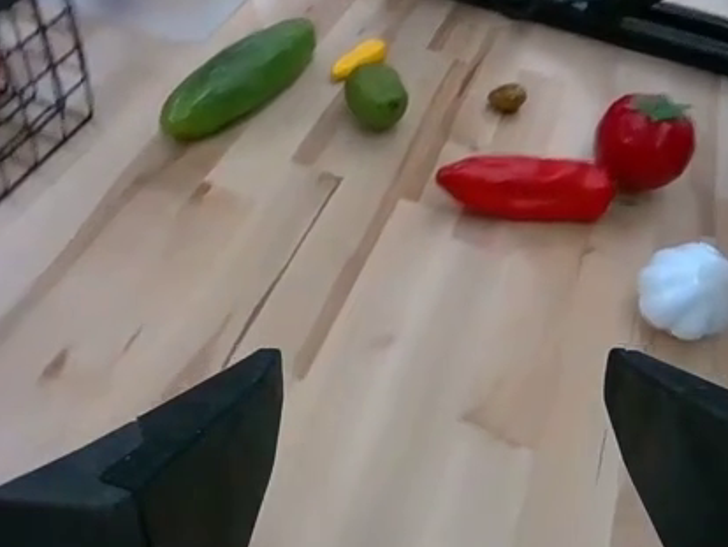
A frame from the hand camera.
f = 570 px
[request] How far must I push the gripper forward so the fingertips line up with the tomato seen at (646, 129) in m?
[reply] 0.304m
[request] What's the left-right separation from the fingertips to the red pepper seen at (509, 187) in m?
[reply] 0.066m to the right
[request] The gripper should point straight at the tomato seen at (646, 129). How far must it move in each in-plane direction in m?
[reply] 0.161m to the right, 0.015m up
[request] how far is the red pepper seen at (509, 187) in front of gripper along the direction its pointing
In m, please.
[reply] 0.288m
